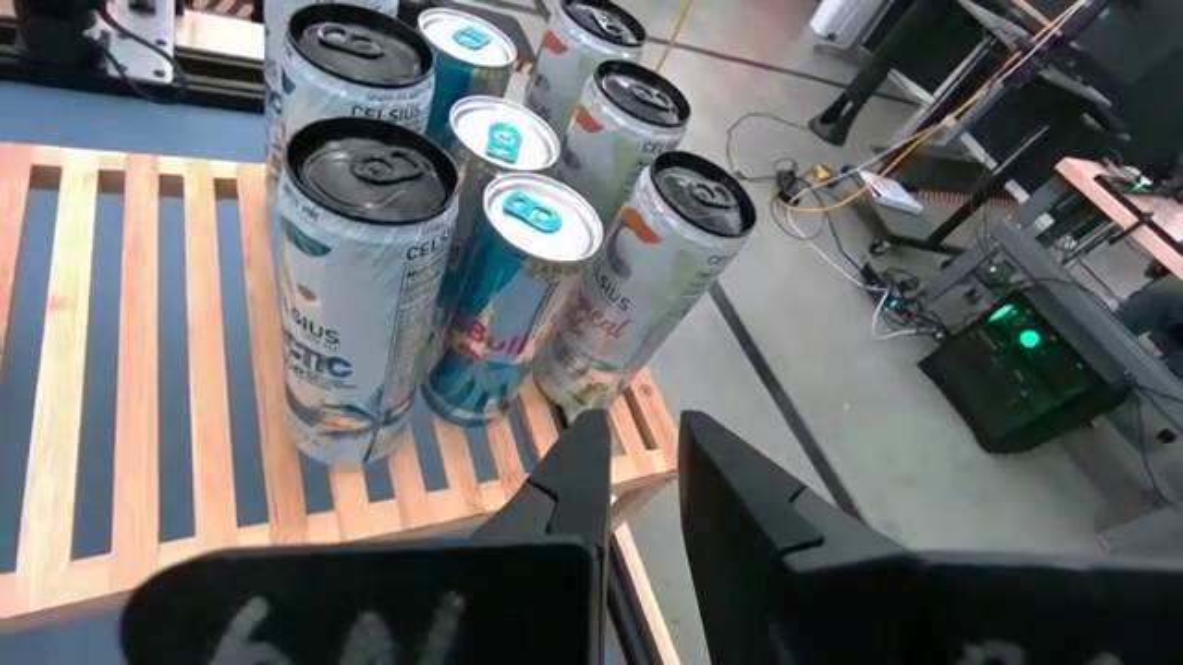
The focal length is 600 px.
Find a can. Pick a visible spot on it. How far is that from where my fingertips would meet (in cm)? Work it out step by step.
Where the fingertips would meet: pixel (658, 436), depth ≈ 10.9 cm
Can: pixel (363, 213), depth ≈ 18.0 cm
Forward = object depth − fingertip depth = 18.0 − 10.9 = 7.1 cm
Right of the fingertips ≈ -8.3 cm
Down from the fingertips ≈ -5.5 cm
Total distance = √(forward² + right² + down²) = √(7.1² + (-8.3)² + (-5.5)²) = 12.2 cm
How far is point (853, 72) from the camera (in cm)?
457.1
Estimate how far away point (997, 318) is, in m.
2.244
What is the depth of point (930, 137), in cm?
340.7
